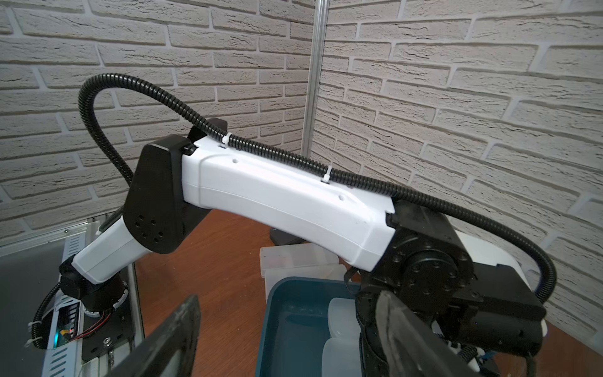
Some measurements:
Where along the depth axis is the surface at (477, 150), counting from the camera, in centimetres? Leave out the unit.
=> 52.2
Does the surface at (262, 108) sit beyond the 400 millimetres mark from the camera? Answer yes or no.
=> Yes.
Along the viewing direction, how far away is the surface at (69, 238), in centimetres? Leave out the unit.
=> 53.7
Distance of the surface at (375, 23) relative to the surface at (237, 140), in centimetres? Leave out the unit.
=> 71.5
